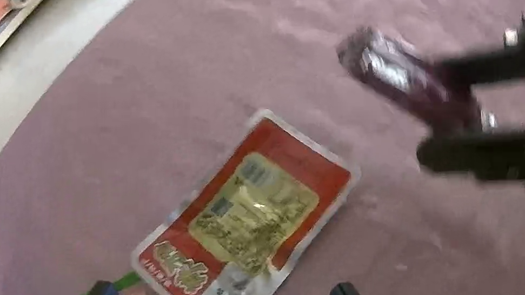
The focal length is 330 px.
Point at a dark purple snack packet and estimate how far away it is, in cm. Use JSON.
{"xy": [374, 59], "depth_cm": 11.7}
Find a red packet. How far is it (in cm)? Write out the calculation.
Pixel: (224, 254)
Opposite edges: (204, 186), (293, 266)
Span in pixels = √((293 - 204)² + (266 - 186)²) = 120 px
True span ≈ 7.8 cm
Distance from the camera = focal length · true span / span in pixels = 330 · 7.8 / 120 = 21.4 cm
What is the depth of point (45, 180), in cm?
25.5
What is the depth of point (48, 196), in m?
0.249
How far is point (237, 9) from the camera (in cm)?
27.4
